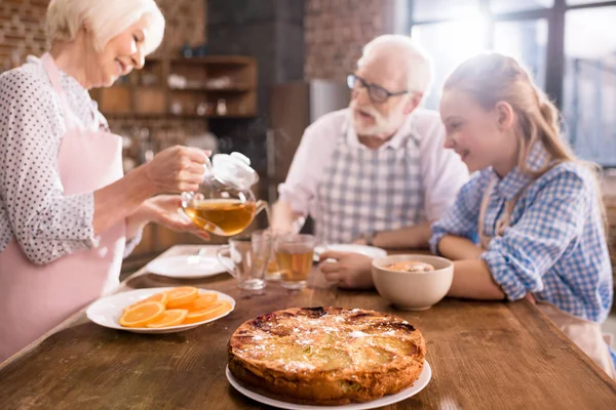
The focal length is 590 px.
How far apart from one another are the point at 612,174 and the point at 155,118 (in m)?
4.45

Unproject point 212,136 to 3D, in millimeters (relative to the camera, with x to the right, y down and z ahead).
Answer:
(-1055, -750, 6535)

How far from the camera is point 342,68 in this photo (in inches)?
233

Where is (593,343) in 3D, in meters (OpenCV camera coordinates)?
(0.71, 0.35, 1.48)

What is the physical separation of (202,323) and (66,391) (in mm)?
295

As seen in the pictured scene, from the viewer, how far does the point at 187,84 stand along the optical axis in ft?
20.2

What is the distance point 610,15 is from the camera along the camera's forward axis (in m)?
5.02

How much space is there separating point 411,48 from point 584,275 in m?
1.11

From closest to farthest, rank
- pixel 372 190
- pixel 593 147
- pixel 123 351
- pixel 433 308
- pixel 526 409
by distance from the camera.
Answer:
pixel 526 409
pixel 123 351
pixel 433 308
pixel 372 190
pixel 593 147

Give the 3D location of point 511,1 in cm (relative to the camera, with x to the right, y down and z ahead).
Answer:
(183, -183, 534)

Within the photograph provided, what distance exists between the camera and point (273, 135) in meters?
5.57

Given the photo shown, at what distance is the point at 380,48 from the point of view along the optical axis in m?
2.24

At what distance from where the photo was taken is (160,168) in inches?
51.9

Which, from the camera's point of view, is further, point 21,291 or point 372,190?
point 372,190

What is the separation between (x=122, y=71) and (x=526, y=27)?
4582 millimetres

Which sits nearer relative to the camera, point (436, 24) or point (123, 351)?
point (123, 351)

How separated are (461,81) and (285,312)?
88 cm

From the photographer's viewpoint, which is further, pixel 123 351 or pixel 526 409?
pixel 123 351

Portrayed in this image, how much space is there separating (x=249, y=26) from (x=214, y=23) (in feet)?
1.60

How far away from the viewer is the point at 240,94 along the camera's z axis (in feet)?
20.8

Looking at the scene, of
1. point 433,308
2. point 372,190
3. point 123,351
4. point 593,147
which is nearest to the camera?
point 123,351

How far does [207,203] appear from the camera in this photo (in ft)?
4.74

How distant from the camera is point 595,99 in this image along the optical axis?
17.1ft
